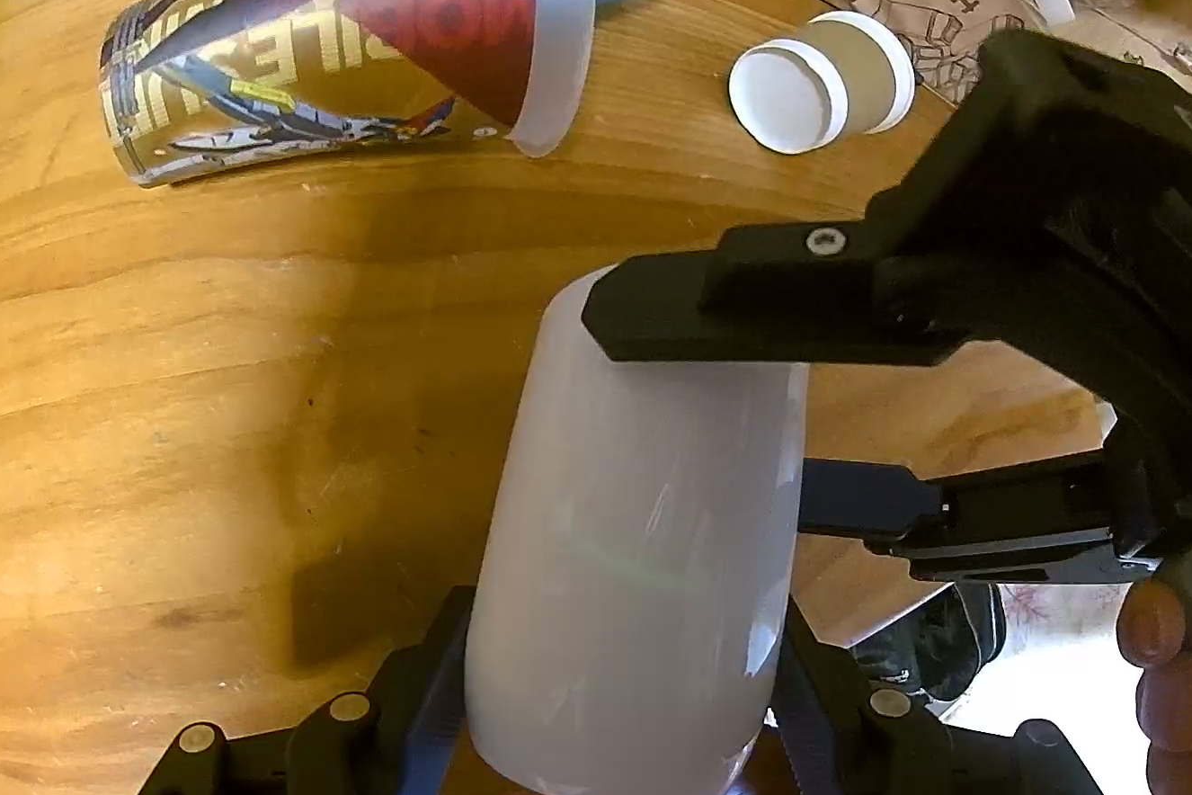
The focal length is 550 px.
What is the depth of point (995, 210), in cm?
4.6
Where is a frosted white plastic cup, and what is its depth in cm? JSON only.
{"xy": [640, 574], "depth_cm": 7.9}
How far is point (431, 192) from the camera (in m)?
0.15
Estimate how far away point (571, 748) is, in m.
0.08
